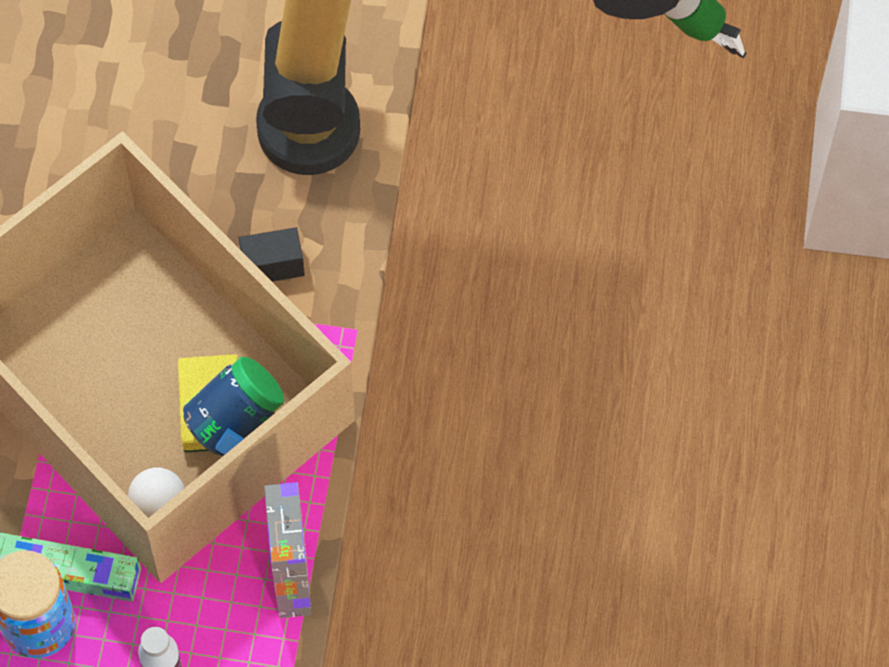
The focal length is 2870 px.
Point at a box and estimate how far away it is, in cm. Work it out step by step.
Location: (275, 253)
Endpoints: (250, 260), (301, 251)
Size in pixels = sqrt((301 - 250)^2 + (260 - 251)^2) = 52 px
True size ≈ 6.2 cm
Depth = focal length * true size / size in pixels = 2870 * 6.2 / 52 = 342.2 cm
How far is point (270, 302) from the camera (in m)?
3.289
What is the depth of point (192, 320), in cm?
343.6
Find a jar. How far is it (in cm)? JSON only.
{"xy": [34, 605], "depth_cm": 314.4}
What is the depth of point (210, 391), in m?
3.268
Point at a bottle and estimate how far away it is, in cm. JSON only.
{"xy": [158, 649], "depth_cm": 313.2}
